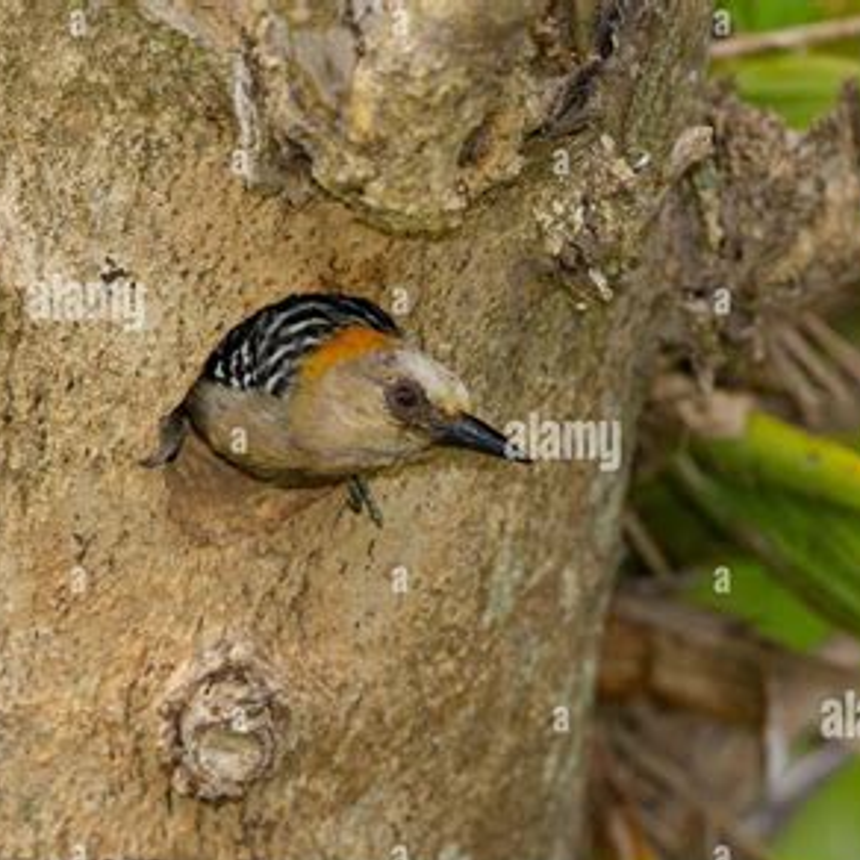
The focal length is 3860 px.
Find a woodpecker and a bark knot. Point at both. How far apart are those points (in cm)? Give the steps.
Woodpecker: pixel (325, 399), depth ≈ 82.8 cm
Bark knot: pixel (222, 723), depth ≈ 82.0 cm
Difference across the image ≈ 7.2 cm
Depth difference = 82.8 − 82.0 = 0.8 cm
Straight-line distance = √(difference across the image² + depth difference²) = √(7.2² + 0.8²) = 7.2 cm
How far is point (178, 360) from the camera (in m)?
0.818
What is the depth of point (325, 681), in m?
0.853
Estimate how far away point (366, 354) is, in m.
0.823
